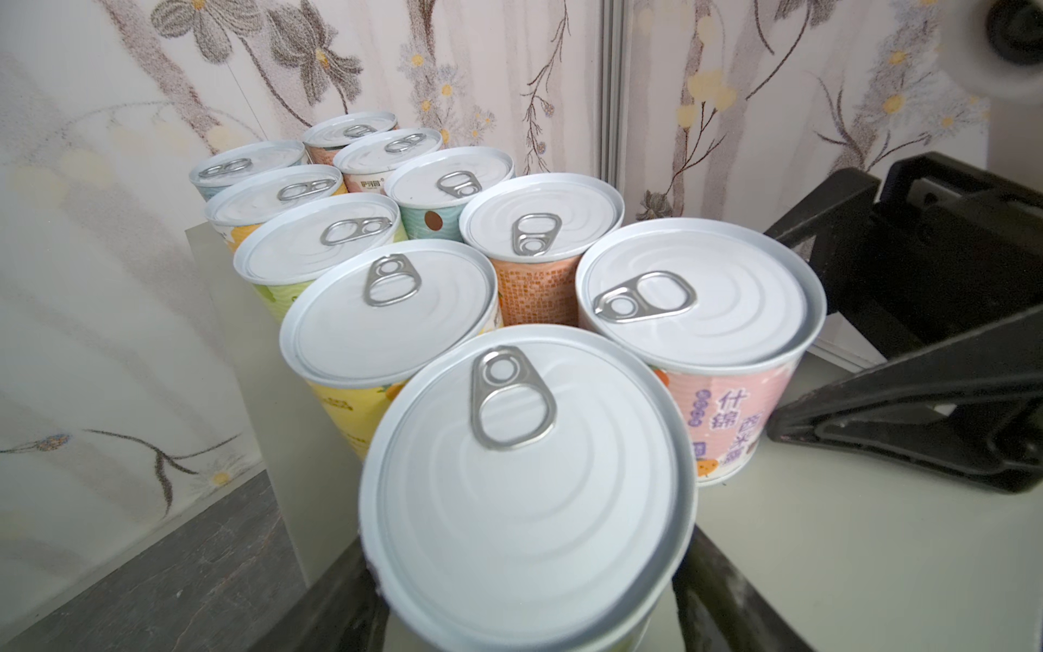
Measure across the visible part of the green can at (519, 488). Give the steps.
Real size ≈ 7.2 cm
Edge pixels: (360, 488), (696, 488)
Size in the image = 696 − 360 = 336 px
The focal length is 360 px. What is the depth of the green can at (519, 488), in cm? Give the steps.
Distance from the camera = focal length × real size ÷ size in the image = 360 × 7.2 ÷ 336 = 7.7 cm
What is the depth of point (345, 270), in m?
0.148
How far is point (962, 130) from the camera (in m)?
0.436
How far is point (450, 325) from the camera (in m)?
0.121
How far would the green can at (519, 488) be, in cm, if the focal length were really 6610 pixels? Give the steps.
Distance from the camera = focal length × real size ÷ size in the image = 6610 × 7.2 ÷ 336 = 141.6 cm
